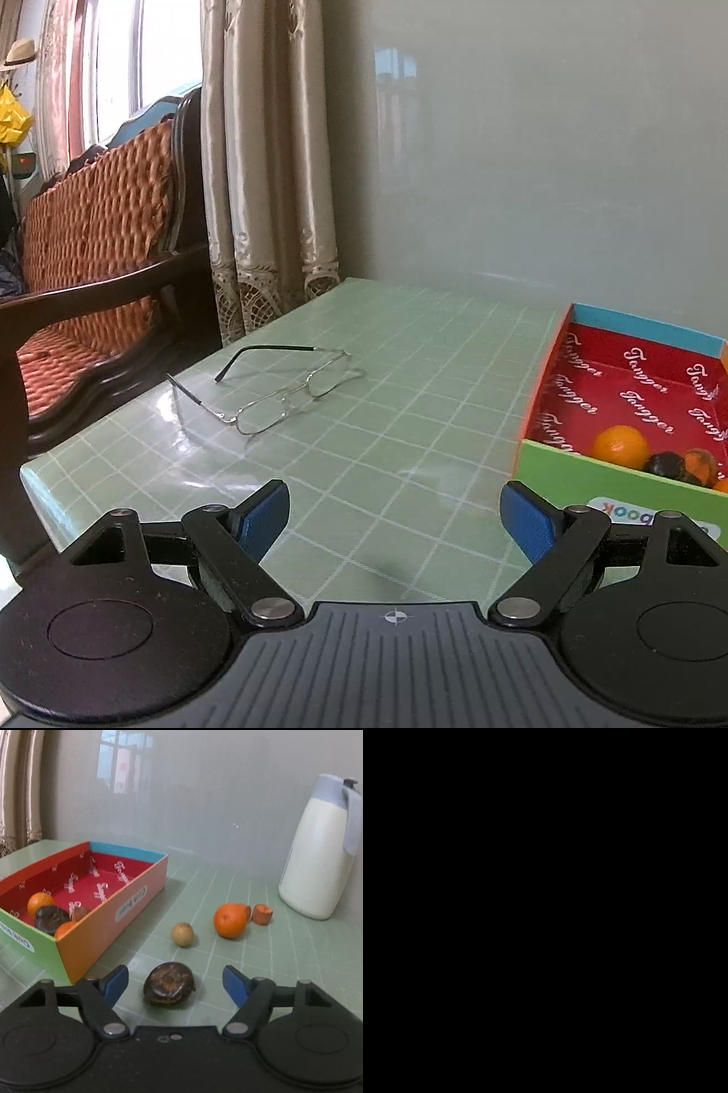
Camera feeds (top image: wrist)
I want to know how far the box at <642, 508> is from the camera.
about 0.159 meters
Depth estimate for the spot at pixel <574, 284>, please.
about 0.512 meters
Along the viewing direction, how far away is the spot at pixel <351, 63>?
about 0.552 meters
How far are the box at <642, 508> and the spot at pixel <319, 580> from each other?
about 0.163 meters
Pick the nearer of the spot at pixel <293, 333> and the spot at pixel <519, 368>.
the spot at pixel <519, 368>
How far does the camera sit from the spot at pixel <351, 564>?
about 0.194 meters
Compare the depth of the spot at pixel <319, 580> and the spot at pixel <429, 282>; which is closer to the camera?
the spot at pixel <319, 580>
